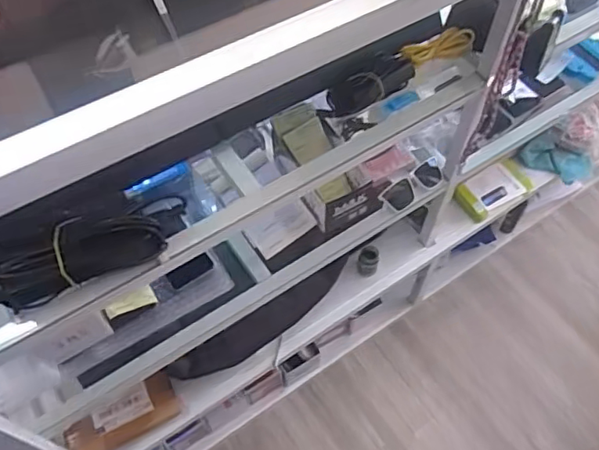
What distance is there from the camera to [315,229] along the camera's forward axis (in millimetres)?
953

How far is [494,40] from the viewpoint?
2.666 ft

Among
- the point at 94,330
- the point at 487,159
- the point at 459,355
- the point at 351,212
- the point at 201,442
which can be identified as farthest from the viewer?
the point at 459,355

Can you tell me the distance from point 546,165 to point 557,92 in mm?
244

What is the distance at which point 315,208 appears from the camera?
0.94 m

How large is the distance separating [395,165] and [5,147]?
0.69 m

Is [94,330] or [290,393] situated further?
[290,393]

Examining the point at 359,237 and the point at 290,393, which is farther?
the point at 290,393

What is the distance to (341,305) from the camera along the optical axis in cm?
114.8

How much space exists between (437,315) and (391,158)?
615 mm

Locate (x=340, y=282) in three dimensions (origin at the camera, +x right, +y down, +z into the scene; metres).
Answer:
(0.084, 0.118, 1.162)

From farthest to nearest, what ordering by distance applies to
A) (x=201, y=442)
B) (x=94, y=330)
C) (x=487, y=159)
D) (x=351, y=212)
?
(x=201, y=442) → (x=487, y=159) → (x=351, y=212) → (x=94, y=330)

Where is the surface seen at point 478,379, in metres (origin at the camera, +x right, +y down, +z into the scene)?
(0.444, 0.385, 1.386)

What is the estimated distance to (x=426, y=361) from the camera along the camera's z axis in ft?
4.66

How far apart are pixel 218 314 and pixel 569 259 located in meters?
1.09

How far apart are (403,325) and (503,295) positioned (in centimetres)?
28.1

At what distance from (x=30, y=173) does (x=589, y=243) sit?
153.1 centimetres

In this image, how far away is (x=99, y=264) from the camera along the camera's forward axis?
0.63 meters

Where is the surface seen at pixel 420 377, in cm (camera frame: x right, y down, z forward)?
(29.7, 37.2, 137.0)

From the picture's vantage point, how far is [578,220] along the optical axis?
1584mm

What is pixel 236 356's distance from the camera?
1.03 m

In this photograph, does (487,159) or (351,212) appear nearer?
(351,212)

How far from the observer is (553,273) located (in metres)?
1.52
